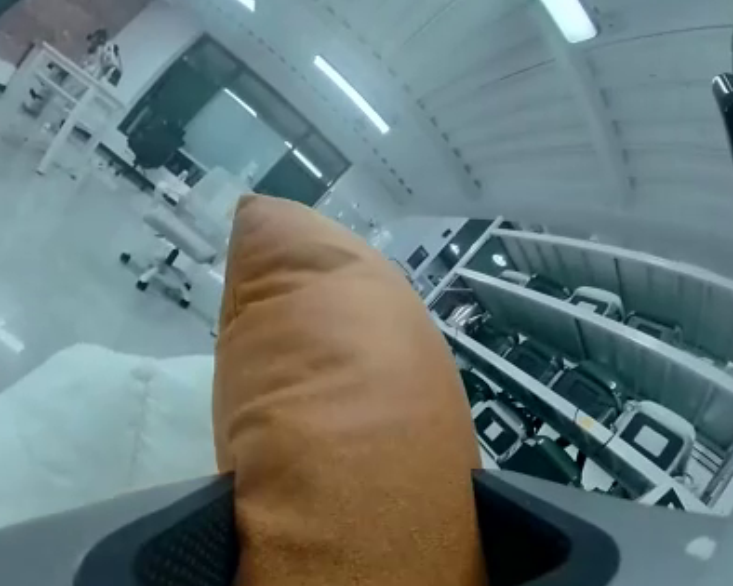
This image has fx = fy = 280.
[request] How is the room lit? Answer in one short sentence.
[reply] The room is lit by bright white strip lights on the ceiling.
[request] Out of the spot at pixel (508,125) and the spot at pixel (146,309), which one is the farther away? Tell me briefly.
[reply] the spot at pixel (508,125)
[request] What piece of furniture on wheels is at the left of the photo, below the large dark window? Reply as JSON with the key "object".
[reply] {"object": "office chair"}
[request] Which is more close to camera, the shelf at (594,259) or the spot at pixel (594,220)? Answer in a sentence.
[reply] The shelf at (594,259) is nearer the lens.
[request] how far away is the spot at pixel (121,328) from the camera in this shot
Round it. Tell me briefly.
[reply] Depth: 1.0 m.
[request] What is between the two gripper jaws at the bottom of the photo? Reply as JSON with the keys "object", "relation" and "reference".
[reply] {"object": "orange-brown pillow", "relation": "between", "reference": "gripper jaws"}
